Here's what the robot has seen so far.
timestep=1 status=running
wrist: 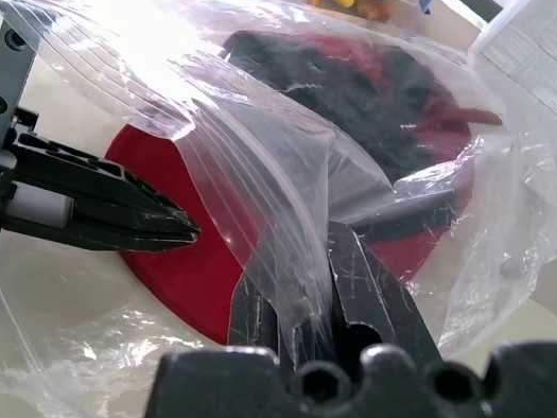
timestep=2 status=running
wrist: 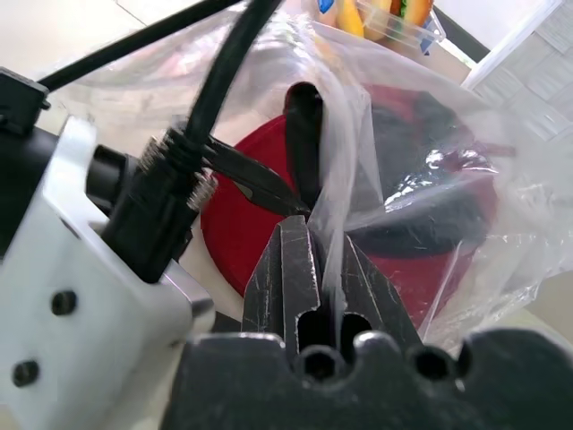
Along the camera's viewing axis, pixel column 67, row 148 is 4 inches out.
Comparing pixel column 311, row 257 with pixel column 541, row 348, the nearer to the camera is pixel column 541, row 348.
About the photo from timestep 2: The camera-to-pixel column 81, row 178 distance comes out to 4 inches.
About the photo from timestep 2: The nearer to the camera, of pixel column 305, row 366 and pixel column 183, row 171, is pixel column 305, row 366.
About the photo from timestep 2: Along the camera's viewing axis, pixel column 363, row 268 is 3 inches out.
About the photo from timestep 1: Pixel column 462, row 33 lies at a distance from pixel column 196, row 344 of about 16 inches.
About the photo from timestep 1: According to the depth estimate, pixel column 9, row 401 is 6 inches from the camera.
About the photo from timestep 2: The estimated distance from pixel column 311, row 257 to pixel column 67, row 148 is 3 inches.
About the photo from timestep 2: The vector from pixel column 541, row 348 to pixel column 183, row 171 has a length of 3 inches.
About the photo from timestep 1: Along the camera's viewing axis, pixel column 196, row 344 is 8 inches out.
